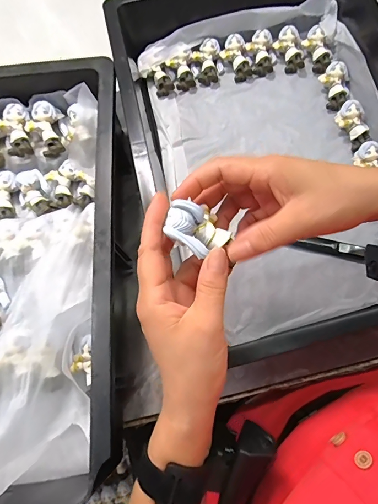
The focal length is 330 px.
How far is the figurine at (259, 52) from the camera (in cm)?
46.7
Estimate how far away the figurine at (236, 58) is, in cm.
46.7
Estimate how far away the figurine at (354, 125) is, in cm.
42.6
